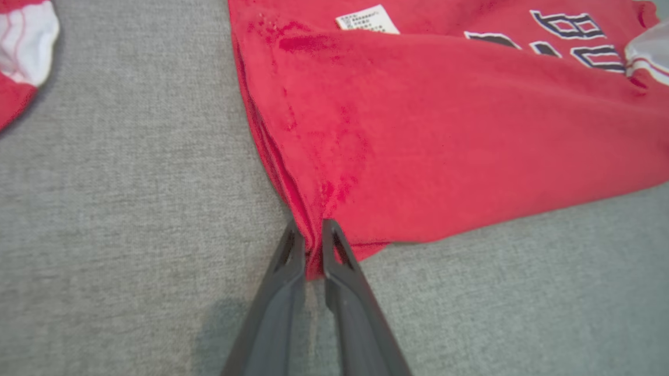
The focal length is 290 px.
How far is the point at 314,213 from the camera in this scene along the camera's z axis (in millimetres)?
98

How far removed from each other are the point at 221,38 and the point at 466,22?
0.141m

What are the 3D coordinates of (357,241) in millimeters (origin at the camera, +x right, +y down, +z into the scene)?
(8, 19, 102)

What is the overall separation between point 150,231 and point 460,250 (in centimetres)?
11.6

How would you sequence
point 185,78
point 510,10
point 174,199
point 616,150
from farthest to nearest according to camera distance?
point 510,10 > point 616,150 > point 185,78 > point 174,199

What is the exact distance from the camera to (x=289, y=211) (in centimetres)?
10.3

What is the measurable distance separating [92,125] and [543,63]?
214 mm

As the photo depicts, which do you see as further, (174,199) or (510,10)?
(510,10)

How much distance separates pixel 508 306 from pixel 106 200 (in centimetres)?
15.5

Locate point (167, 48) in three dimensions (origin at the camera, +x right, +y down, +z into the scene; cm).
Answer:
(-7.0, -5.9, 11.8)

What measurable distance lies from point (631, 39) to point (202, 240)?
1.114 ft

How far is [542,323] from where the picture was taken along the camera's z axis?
11.8 centimetres

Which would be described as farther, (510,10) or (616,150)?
(510,10)

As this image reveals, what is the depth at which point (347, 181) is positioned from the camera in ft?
0.357

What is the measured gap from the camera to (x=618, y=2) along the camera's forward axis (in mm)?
255

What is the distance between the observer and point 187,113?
10.8 cm

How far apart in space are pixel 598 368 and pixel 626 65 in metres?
0.215

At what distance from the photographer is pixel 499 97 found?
14.1 centimetres

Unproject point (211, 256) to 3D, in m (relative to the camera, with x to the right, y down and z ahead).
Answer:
(-0.040, 0.022, 0.090)

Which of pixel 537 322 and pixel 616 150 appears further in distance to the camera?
pixel 616 150

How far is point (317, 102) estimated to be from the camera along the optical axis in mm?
120

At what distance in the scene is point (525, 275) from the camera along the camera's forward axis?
0.124 meters

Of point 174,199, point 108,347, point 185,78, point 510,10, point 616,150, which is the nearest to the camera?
point 108,347
